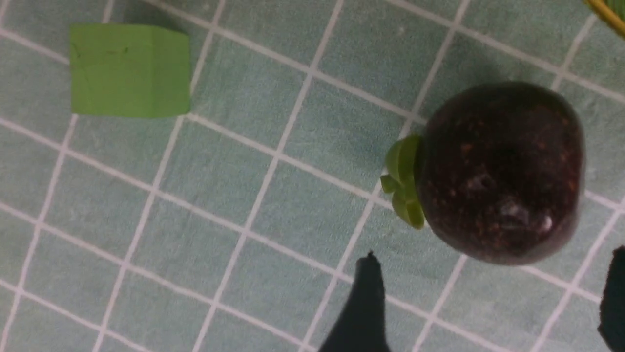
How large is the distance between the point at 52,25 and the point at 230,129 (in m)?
0.10

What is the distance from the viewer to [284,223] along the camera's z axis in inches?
8.39

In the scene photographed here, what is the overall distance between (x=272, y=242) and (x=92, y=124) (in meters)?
0.10

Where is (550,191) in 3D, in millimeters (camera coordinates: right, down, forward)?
(72, 2, 140)

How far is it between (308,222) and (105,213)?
10.3 centimetres

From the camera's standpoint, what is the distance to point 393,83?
19.7 centimetres

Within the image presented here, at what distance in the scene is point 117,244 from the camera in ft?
0.74

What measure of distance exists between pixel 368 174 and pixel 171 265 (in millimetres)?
109

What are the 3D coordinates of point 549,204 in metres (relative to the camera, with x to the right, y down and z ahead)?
(0.072, 0.007, 0.141)

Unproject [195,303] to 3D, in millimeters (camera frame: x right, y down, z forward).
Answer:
(-64, 60, 225)

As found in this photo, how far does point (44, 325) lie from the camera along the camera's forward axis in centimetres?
23.7

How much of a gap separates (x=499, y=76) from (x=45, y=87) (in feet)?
0.70

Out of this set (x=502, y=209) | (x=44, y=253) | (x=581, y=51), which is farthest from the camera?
(x=44, y=253)

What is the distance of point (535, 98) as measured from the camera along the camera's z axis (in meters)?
0.15

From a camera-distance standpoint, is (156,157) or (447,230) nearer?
(447,230)

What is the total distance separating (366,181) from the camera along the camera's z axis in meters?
0.21

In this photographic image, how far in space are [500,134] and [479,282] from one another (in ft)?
0.30

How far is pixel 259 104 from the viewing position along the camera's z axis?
8.10 inches

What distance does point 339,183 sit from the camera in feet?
0.68

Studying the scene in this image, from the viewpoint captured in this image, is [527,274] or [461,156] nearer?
[461,156]

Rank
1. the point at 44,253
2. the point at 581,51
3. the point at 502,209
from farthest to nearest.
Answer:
1. the point at 44,253
2. the point at 581,51
3. the point at 502,209

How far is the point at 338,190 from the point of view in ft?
0.68
